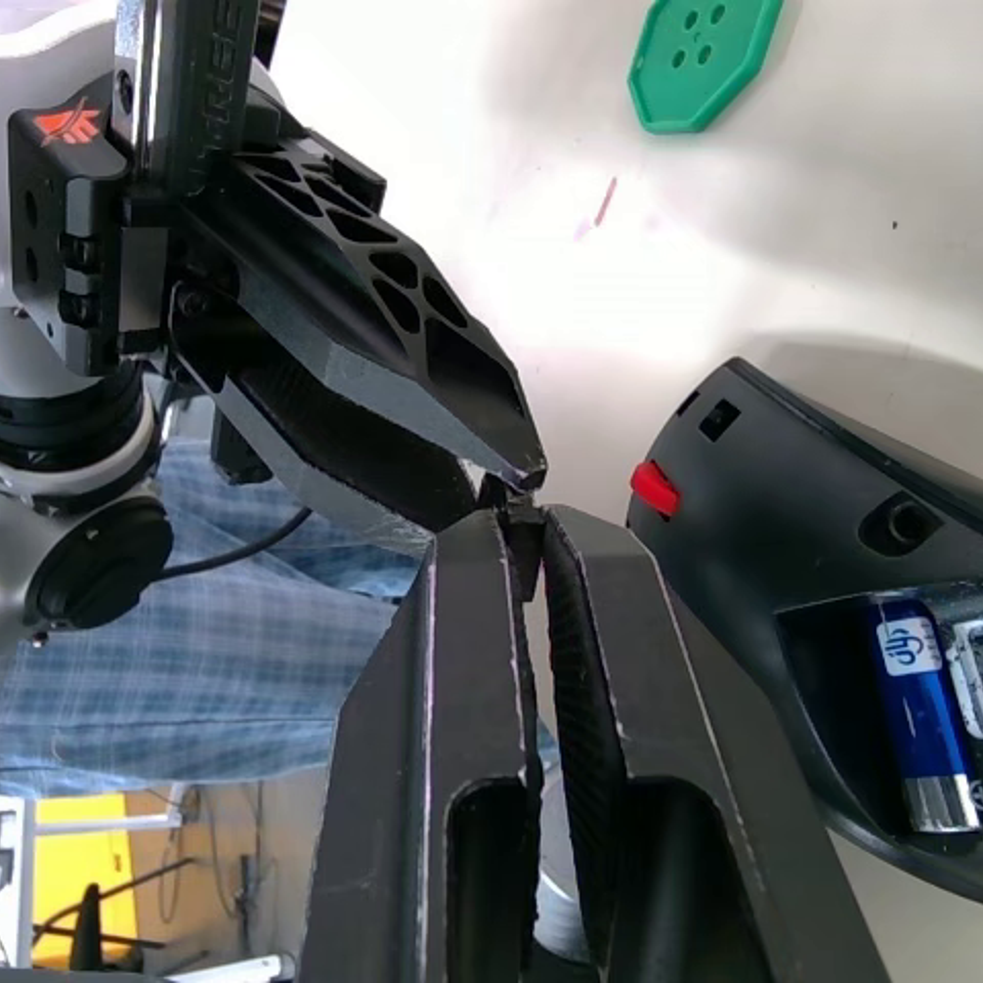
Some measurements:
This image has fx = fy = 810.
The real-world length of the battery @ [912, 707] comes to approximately 3 centimetres.
